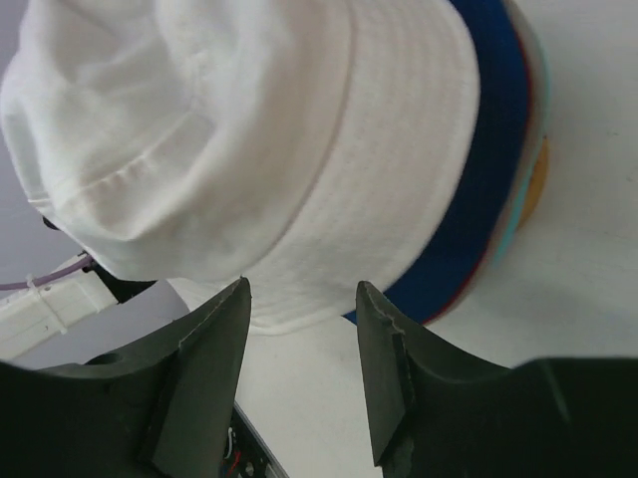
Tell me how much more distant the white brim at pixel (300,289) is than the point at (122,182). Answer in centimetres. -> 4.1 cm
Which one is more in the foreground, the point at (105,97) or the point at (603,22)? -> the point at (105,97)
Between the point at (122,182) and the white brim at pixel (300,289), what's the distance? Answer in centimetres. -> 9.4 cm
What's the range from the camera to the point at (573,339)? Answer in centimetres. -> 27.1 cm
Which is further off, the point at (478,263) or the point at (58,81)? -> the point at (478,263)
